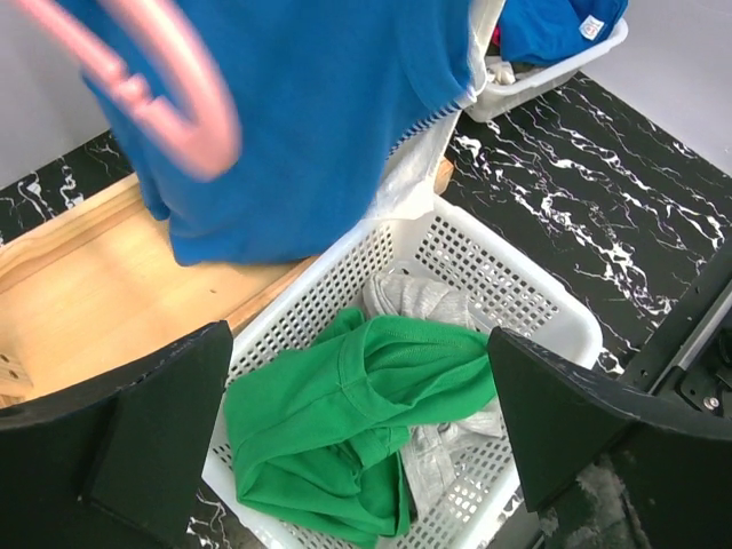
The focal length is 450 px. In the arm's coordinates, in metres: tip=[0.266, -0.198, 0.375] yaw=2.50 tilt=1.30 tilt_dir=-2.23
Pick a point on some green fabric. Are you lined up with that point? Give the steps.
Green fabric: at (318, 422)
Where the gripper would land if lowered vertically: (342, 428)
Error right in the picture ≈ -0.021 m
Error up in the picture ≈ 0.003 m
Picture right, in the arm's axes = (cos(yaw), sin(yaw)) = (cos(2.50), sin(2.50)) = (-0.801, 0.598)
Picture up, in the arm's axes = (-sin(yaw), cos(yaw)) = (-0.598, -0.801)
Move = error right × picture right + error up × picture up = -0.021 × (-0.801, 0.598) + 0.003 × (-0.598, -0.801) = (0.015, -0.015) m
Goal = tip + move = (0.266, -0.198) + (0.015, -0.015) = (0.281, -0.213) m
Length of the move = √(0.015² + (-0.015)²) = 0.021 m
Lined up (within 0.02 m)? 0.021 ≥ 0.02, so no
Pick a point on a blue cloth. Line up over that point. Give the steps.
Blue cloth: at (332, 79)
Where the gripper would land if lowered vertically: (342, 428)
Error right in the picture ≈ -0.019 m
Error up in the picture ≈ 0.207 m
Picture right, in the arm's axes = (cos(yaw), sin(yaw)) = (cos(2.50), sin(2.50)) = (-0.801, 0.598)
Picture up, in the arm's axes = (-sin(yaw), cos(yaw)) = (-0.598, -0.801)
Move = error right × picture right + error up × picture up = -0.019 × (-0.801, 0.598) + 0.207 × (-0.598, -0.801) = (-0.109, -0.177) m
Goal = tip + move = (0.266, -0.198) + (-0.109, -0.177) = (0.157, -0.375) m
Length of the move = √((-0.109)² + (-0.177)²) = 0.208 m
Lined up already (within 0.02 m)? 0.208 ≥ 0.02, so no
